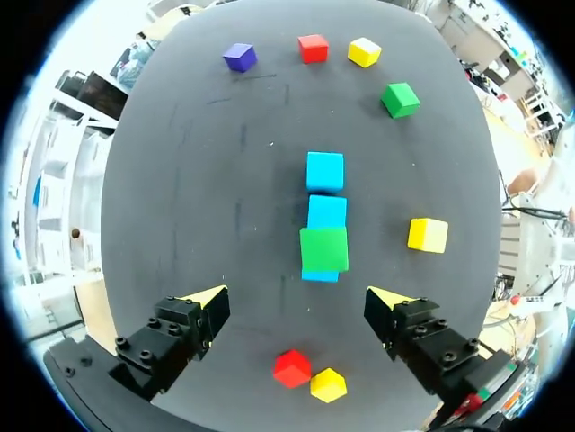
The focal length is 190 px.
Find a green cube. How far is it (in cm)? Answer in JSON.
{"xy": [324, 245], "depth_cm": 12.1}
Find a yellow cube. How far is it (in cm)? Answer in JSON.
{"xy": [428, 233], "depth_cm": 14.2}
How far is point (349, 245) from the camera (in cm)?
17.6
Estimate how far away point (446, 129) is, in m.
0.17
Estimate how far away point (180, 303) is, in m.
0.07
